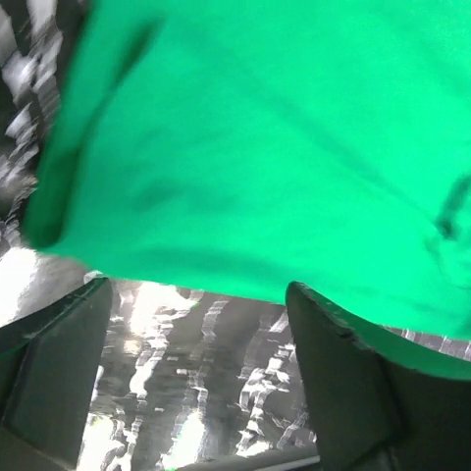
<question>Please say distance from gripper finger tip until the green cloth at (242,147). Answer in inches.</question>
<answer>Approximately 4.3 in.</answer>
